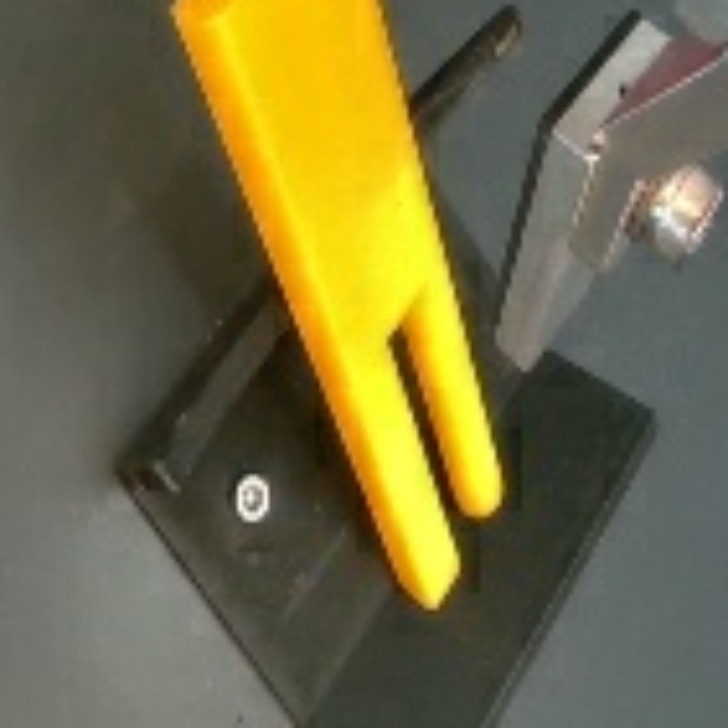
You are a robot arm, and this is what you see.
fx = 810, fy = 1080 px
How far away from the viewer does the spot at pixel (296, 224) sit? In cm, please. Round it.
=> About 16 centimeters.
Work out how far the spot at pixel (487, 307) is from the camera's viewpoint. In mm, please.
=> 266 millimeters from the camera.
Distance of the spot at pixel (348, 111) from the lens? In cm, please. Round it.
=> Roughly 16 centimeters from the viewpoint.
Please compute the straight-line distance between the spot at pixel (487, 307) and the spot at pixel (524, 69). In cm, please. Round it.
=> It comes to 7 centimeters.
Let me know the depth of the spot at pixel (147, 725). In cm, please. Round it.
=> Roughly 22 centimeters.
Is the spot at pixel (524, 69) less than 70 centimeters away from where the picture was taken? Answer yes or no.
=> Yes.
